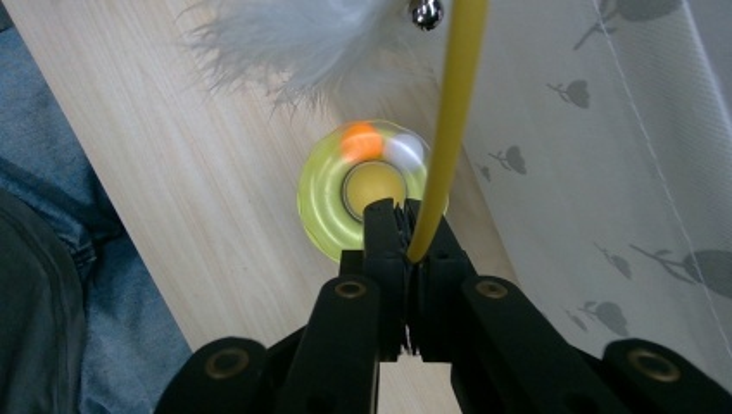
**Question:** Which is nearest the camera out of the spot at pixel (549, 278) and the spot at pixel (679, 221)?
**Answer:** The spot at pixel (679, 221)

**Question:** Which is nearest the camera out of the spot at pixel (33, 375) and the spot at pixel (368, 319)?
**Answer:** The spot at pixel (368, 319)

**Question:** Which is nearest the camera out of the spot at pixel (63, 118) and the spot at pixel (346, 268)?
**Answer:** The spot at pixel (346, 268)

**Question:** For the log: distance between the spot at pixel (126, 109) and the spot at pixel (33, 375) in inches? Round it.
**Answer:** 9 inches

